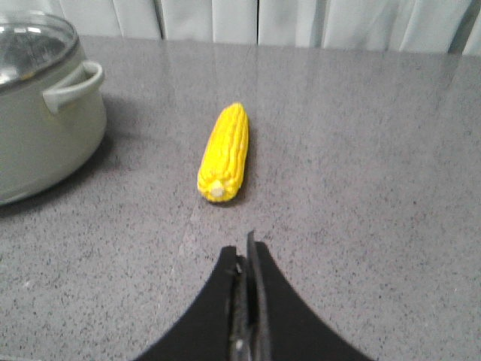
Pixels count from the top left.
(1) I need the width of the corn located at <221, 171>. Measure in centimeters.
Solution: 4.5
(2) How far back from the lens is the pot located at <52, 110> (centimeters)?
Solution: 36.6
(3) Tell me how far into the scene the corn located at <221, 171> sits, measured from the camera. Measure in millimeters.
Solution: 379
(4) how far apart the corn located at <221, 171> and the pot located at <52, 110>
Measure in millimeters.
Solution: 175
